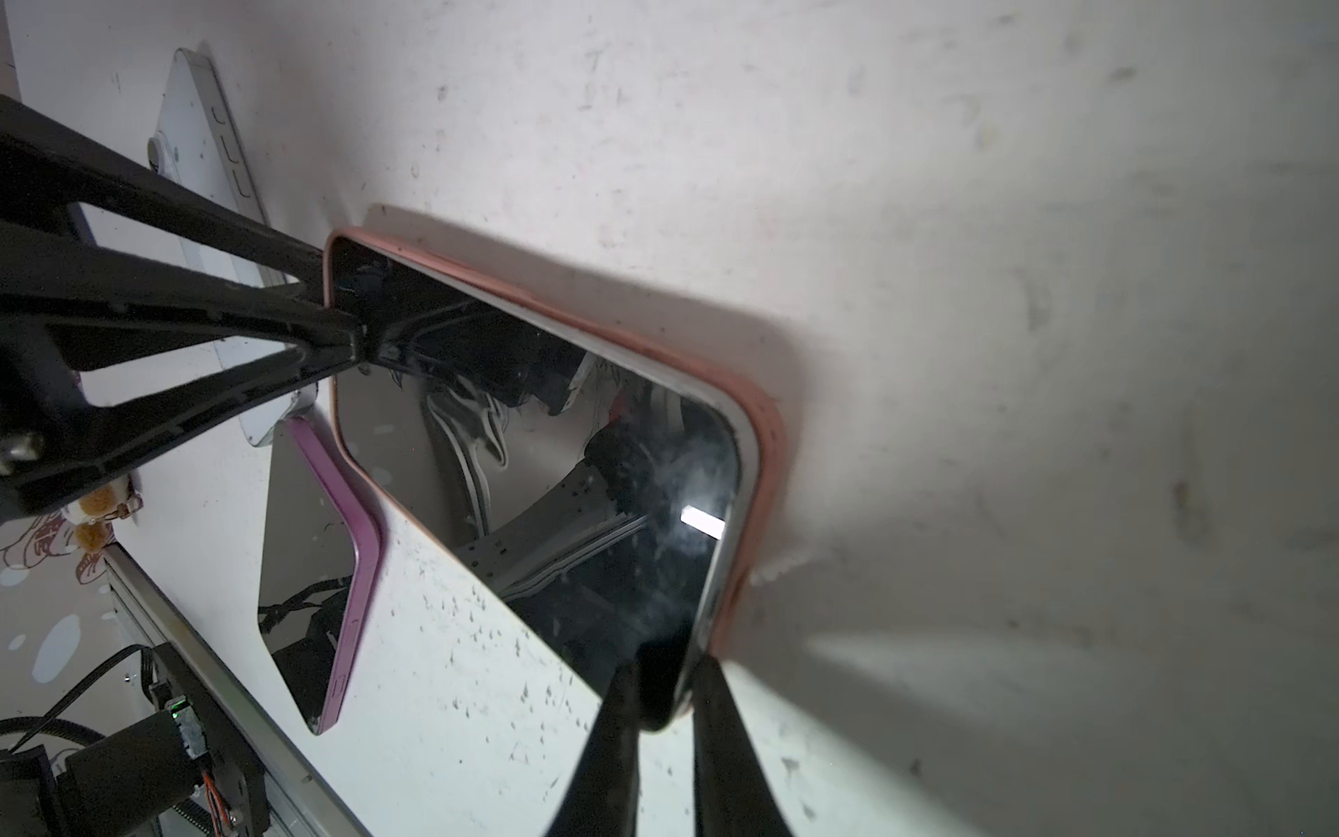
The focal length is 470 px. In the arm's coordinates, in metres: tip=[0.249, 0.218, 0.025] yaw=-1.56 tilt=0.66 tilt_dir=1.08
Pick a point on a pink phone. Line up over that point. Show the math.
Pink phone: at (579, 455)
Spot straight below the gripper: (668, 673)
Offset right in the picture ~ -0.022 m
Offset up in the picture ~ 0.040 m
Picture right, in the arm's axes = (cos(yaw), sin(yaw)) = (cos(-1.56), sin(-1.56)) = (0.011, -1.000)
Picture up, in the arm's axes = (-sin(yaw), cos(yaw)) = (1.000, 0.011)
Move = offset right * picture right + offset up * picture up = -0.022 * (0.011, -1.000) + 0.040 * (1.000, 0.011) = (0.040, 0.022) m
Target = tip + move = (0.249, 0.218) + (0.040, 0.022) = (0.289, 0.240) m
Length of the move = sqrt(0.040**2 + 0.022**2) = 0.046 m
Lined up to begin with (within 0.02 m)? 0.046 >= 0.02, so no
